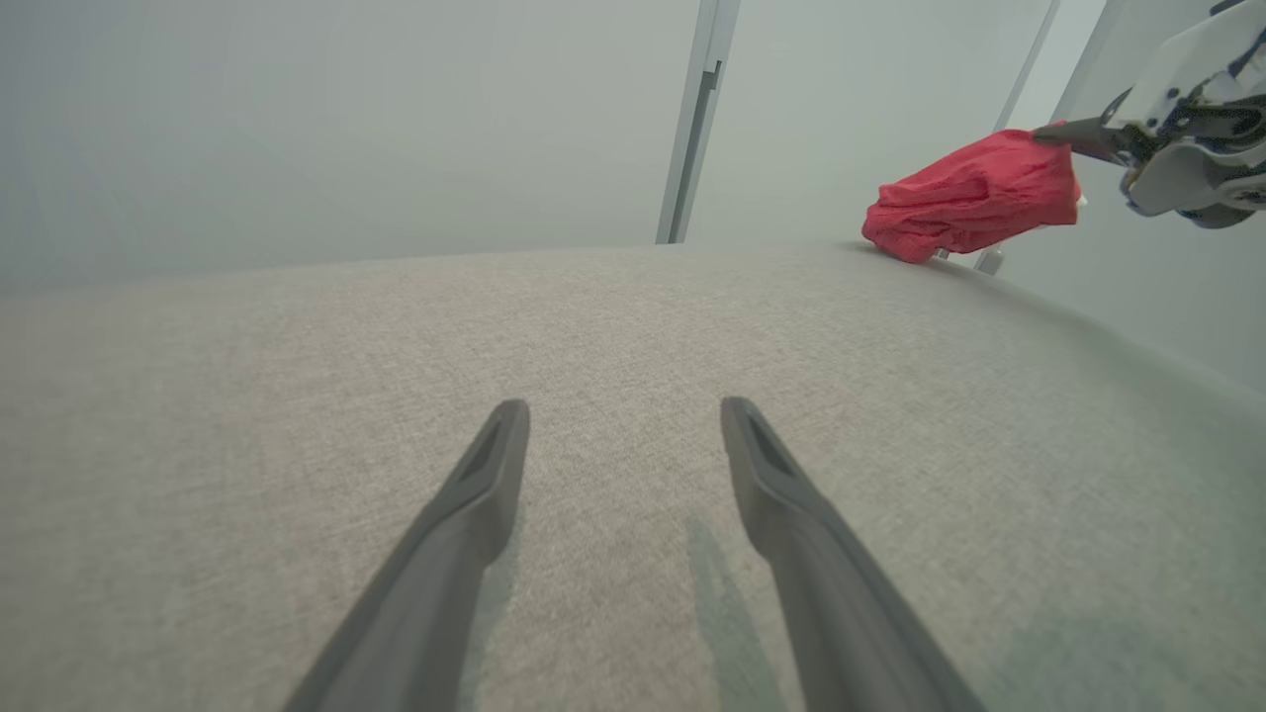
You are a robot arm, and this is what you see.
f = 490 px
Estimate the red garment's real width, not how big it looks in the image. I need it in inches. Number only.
3.1

